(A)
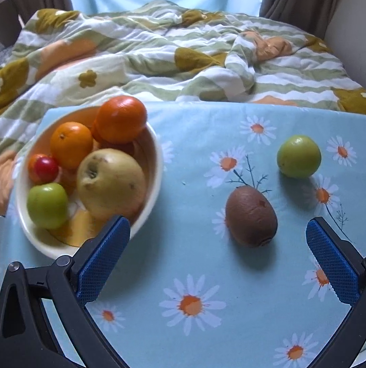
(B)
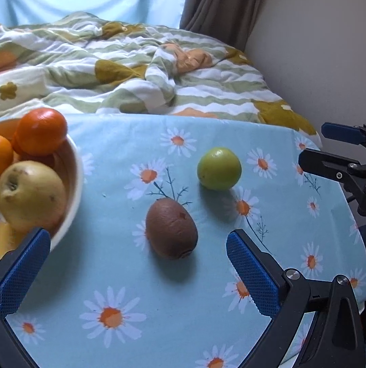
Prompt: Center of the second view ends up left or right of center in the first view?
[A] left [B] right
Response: [B]

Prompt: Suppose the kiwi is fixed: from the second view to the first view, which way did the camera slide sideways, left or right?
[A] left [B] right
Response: [A]

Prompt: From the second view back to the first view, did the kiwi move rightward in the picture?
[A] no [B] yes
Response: [B]

